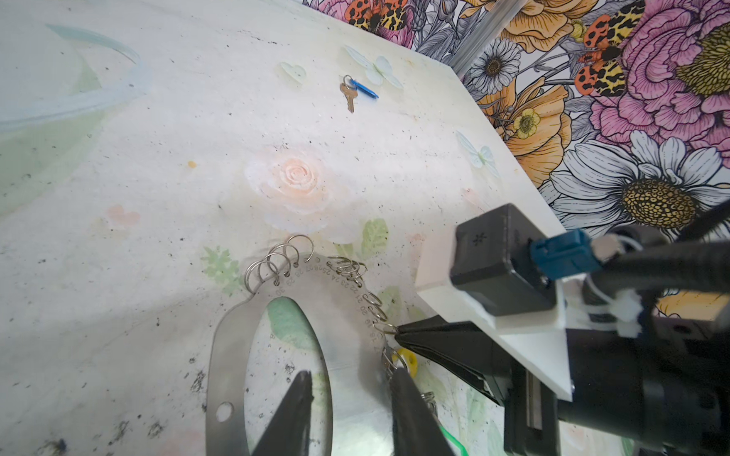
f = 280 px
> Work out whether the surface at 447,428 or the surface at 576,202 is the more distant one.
surface at 576,202
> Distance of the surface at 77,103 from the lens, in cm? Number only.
18.4
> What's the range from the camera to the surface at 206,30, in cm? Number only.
29.2
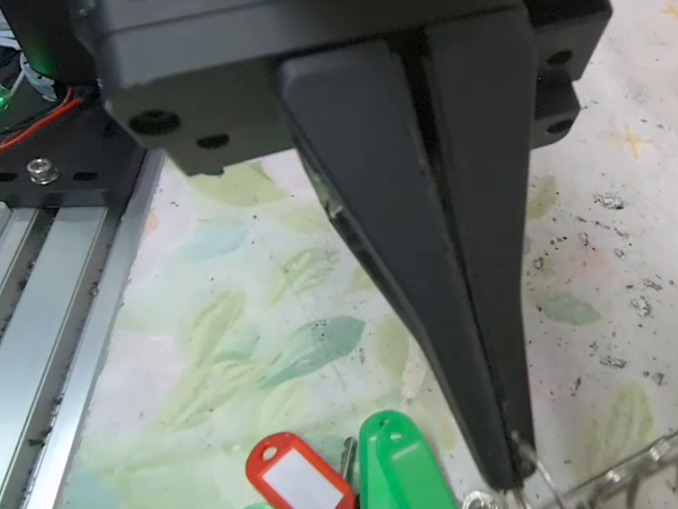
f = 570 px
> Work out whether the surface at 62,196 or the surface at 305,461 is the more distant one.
surface at 62,196
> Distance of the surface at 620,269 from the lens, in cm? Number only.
27.3
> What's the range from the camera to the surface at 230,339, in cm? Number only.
27.3
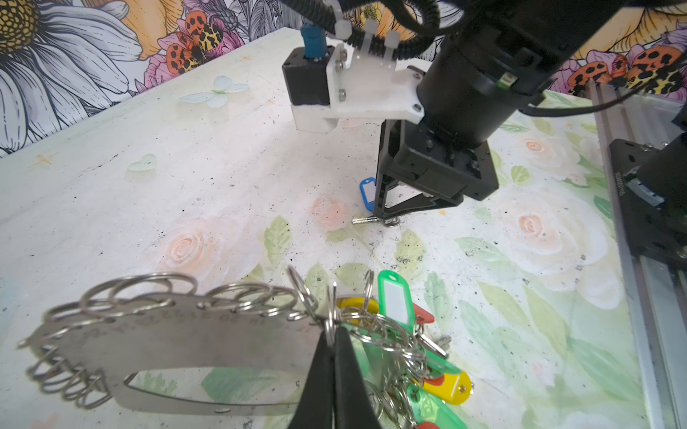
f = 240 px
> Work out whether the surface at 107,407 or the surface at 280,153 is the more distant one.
surface at 280,153
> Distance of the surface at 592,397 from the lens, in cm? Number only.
17.5
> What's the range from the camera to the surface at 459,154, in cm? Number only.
15.4
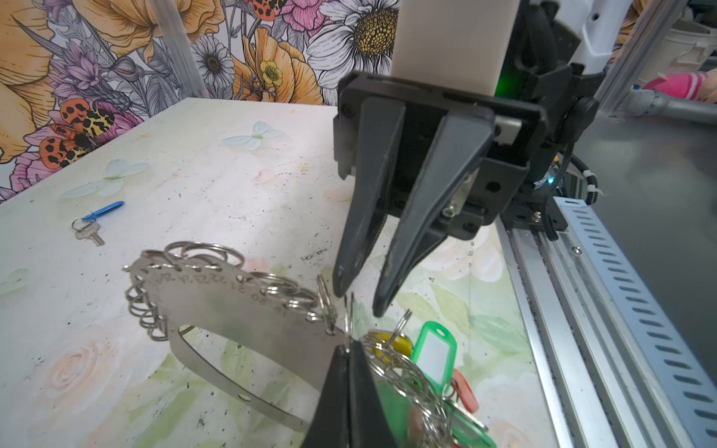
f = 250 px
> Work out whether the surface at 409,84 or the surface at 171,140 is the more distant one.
surface at 171,140
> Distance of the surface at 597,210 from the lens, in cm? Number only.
33.4
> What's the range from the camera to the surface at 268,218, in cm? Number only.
34.0
